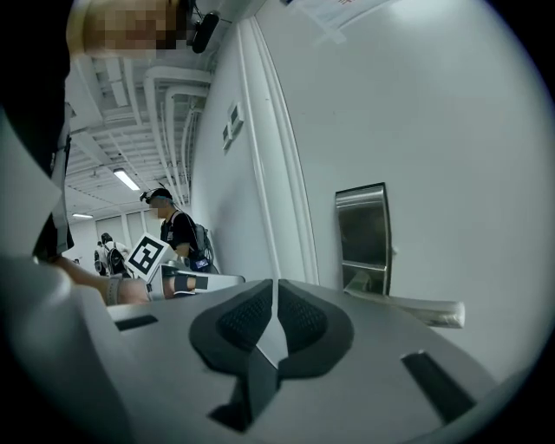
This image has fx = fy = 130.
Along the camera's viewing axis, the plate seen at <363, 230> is 0.15 m out.
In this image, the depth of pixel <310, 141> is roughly 0.20 m.
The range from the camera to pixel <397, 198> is 0.12 m.
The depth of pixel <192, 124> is 1.25 m.
